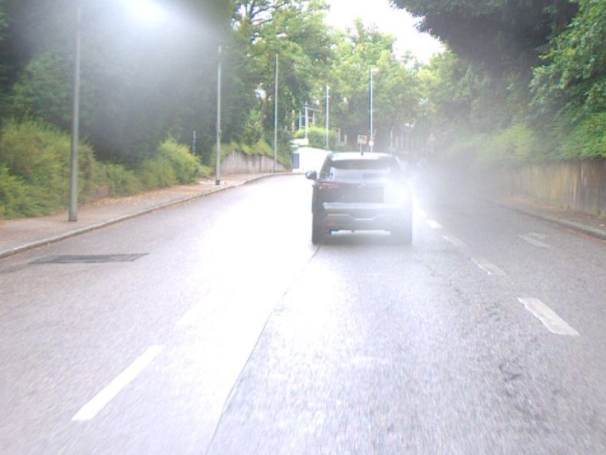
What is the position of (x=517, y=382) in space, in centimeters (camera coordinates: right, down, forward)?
(152, 105, 942)

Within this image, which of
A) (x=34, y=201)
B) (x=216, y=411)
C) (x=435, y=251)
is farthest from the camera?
(x=34, y=201)

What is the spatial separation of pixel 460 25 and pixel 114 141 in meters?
14.4

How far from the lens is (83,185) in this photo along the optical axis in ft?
129

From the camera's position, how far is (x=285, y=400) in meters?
8.64

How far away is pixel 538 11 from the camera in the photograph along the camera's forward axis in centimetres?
3849

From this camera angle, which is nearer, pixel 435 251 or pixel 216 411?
pixel 216 411

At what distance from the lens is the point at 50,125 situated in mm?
42241

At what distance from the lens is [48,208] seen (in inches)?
1377

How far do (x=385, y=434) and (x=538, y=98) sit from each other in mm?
29330

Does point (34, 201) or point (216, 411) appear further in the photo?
point (34, 201)

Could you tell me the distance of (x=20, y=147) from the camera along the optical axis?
3582 cm

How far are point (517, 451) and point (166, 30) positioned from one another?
147 feet

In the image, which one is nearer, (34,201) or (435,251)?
(435,251)

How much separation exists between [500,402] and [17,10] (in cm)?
2241

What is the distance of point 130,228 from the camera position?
3256 centimetres

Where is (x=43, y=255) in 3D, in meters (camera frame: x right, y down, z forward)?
(-4.65, 0.48, 24.26)

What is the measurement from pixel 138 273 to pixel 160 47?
30.9m

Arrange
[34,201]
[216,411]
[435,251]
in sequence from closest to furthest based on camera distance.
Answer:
[216,411]
[435,251]
[34,201]

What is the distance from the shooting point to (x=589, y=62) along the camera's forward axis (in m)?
33.0

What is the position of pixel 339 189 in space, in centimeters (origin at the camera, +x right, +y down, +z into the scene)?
(64, -63, 2303)

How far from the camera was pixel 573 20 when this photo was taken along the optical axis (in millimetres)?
40743

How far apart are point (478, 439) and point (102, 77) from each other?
36.1 meters
